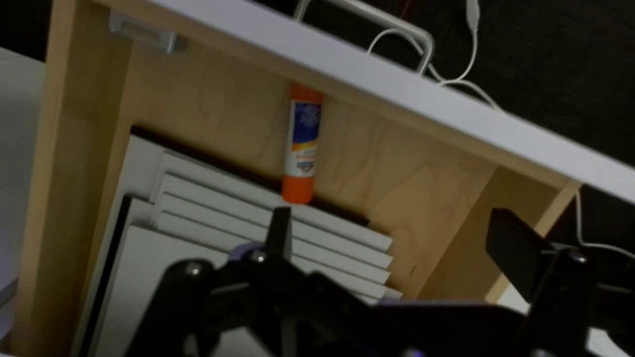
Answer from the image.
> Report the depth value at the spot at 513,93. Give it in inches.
Roughly 41.2 in
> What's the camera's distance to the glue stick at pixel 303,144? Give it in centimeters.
Roughly 30.0 cm
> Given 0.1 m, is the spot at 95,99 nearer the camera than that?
No
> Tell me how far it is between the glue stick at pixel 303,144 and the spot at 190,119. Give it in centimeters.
Roughly 10.4 cm
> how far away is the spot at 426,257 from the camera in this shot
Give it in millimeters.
Roughly 382 mm
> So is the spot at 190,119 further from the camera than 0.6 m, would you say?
No
